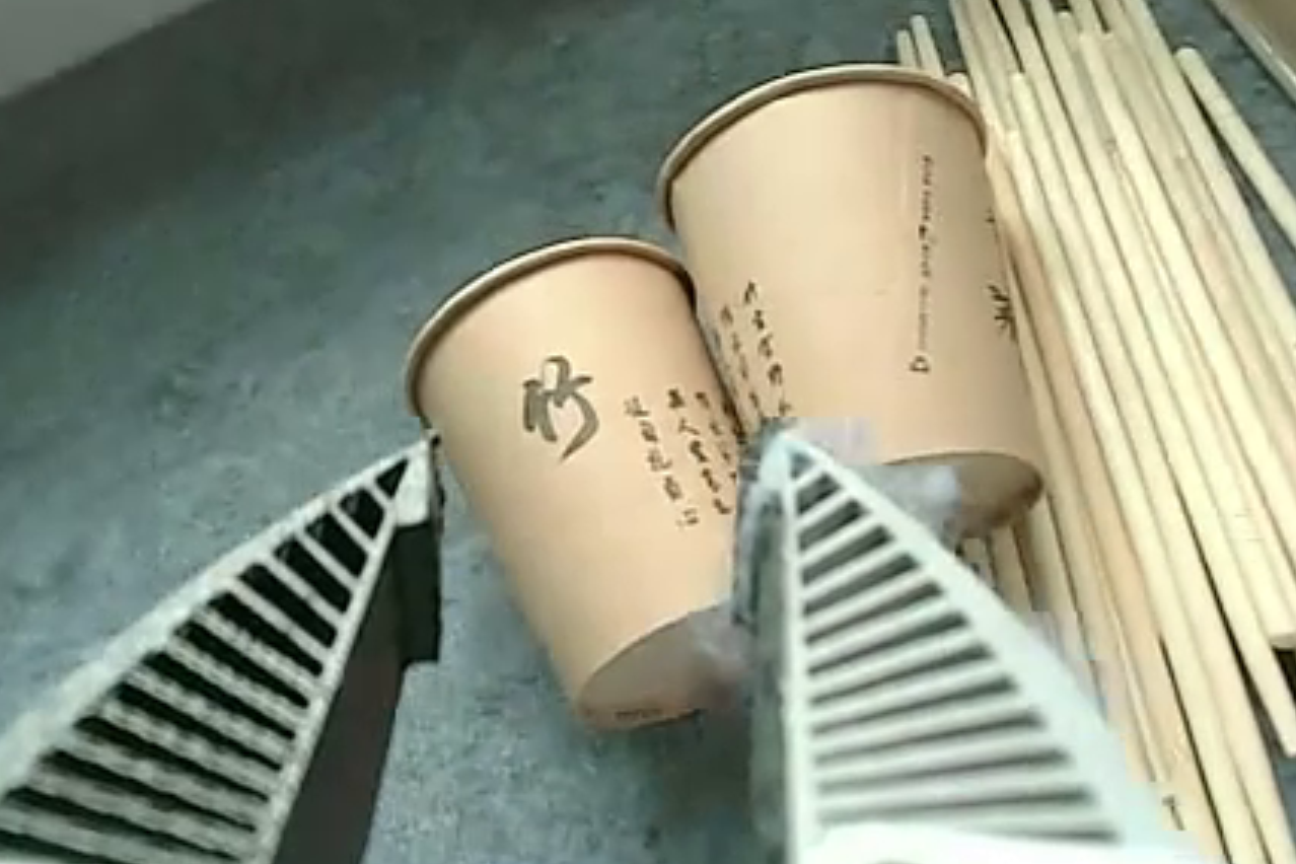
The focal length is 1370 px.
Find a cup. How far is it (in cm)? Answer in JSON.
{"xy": [564, 384], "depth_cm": 26.9}
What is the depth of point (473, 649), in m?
0.315
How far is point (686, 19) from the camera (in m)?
0.391
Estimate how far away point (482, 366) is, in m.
0.279
